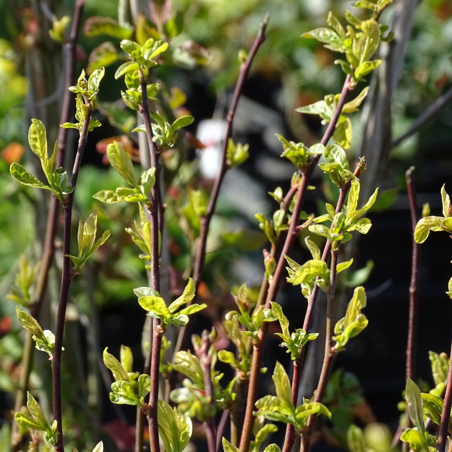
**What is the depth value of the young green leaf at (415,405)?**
It's about 23in away.

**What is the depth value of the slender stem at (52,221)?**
It's about 31in away.

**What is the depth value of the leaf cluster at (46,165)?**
It's about 23in away.

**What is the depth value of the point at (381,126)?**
It's about 31in away.

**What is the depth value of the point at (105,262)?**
It's about 42in away.

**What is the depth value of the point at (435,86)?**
It's about 37in away.

